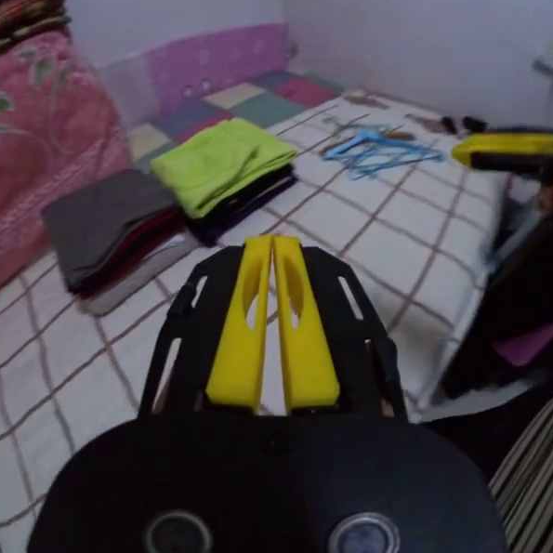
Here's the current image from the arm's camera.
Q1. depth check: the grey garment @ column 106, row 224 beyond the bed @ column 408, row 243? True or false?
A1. False.

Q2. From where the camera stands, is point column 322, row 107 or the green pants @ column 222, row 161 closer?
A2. The green pants @ column 222, row 161, I think.

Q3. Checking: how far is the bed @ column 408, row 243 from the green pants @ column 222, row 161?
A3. Just about 0.550 m.

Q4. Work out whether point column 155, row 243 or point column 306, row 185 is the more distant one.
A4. That would be point column 306, row 185.

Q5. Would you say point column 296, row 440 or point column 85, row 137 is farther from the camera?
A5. It's point column 85, row 137.

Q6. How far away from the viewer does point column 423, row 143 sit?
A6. Its depth is about 0.982 m.

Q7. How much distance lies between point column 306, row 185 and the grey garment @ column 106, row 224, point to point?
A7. It comes to 0.614 m.

